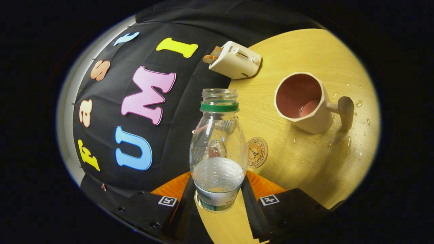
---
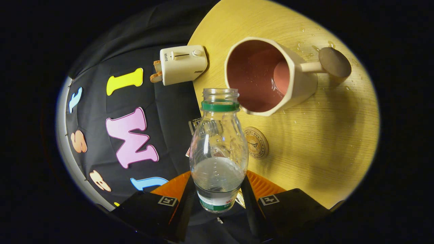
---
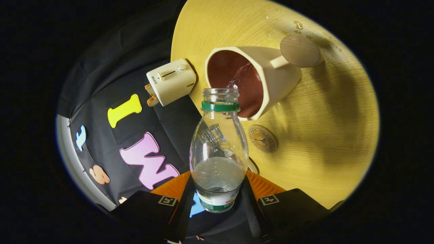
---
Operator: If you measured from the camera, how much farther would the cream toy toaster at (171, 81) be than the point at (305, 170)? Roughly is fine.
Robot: It's 12 cm deeper.
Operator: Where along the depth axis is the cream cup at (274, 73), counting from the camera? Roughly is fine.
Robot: It's 7 cm away.
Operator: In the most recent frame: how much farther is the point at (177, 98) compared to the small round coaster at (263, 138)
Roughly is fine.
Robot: Around 20 cm deeper.
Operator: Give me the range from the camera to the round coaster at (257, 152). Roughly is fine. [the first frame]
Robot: 29 cm from the camera.
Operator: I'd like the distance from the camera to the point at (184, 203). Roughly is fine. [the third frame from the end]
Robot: The point at (184, 203) sits about 7 cm away.
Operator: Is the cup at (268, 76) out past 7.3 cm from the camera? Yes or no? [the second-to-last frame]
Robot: yes
